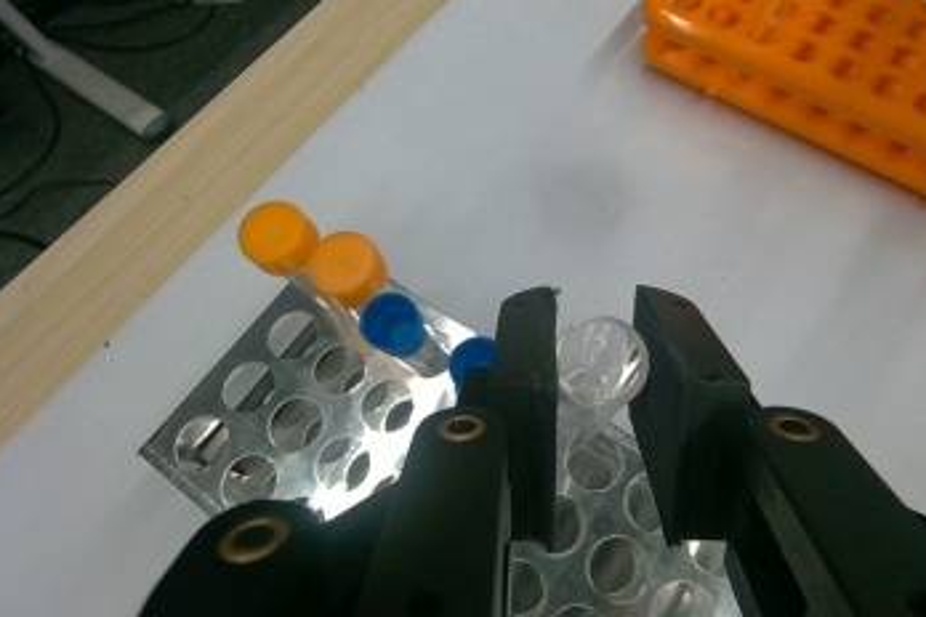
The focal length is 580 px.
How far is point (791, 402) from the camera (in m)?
0.270
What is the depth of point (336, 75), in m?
0.388
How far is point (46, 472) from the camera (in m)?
0.269
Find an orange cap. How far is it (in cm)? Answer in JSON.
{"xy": [347, 261], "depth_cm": 16.5}
